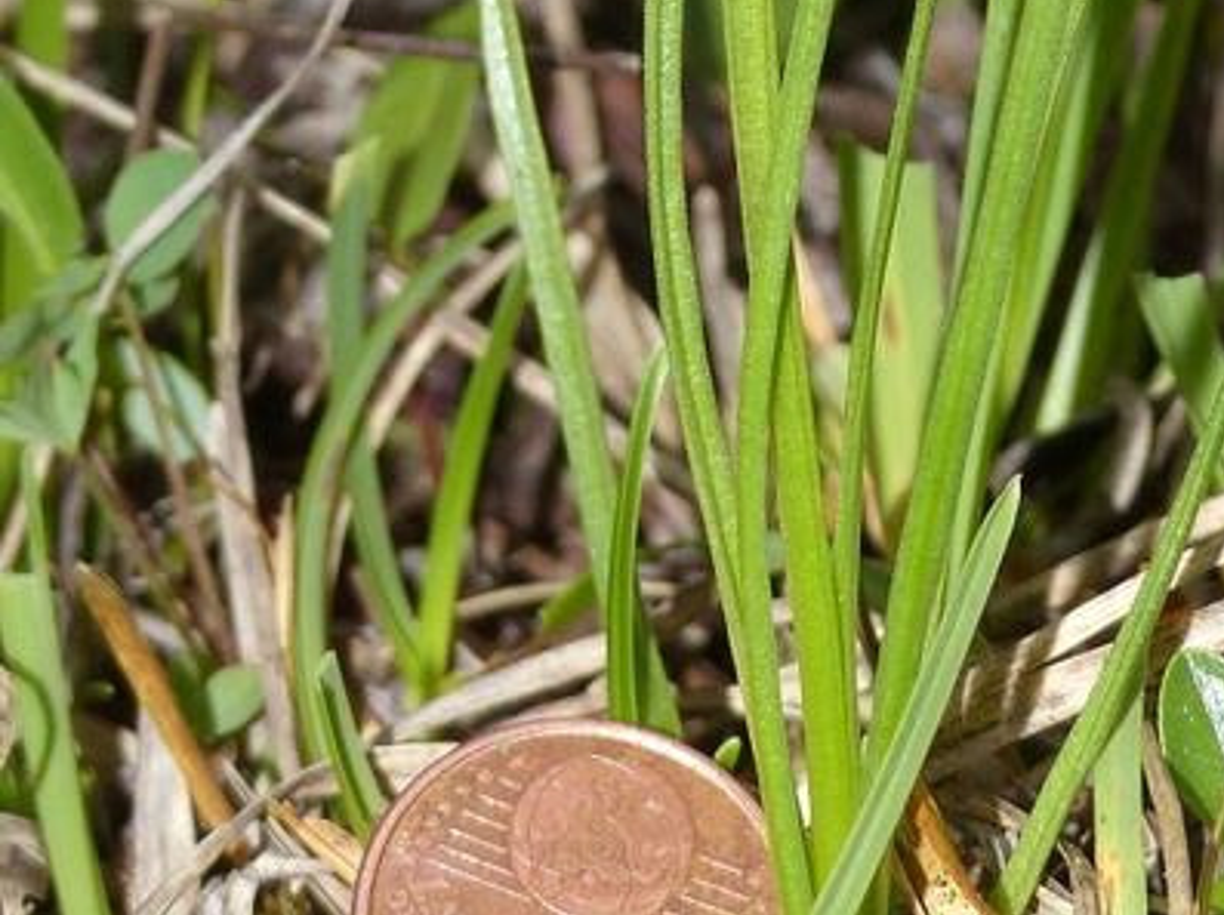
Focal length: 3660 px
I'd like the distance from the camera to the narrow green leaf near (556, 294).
14.5 cm
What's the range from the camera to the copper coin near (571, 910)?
14.1 cm
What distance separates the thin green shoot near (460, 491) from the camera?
15.9 cm
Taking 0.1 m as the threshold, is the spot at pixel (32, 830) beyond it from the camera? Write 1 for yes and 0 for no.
1
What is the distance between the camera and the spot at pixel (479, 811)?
14.2 cm
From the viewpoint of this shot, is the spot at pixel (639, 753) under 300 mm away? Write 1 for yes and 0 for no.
1
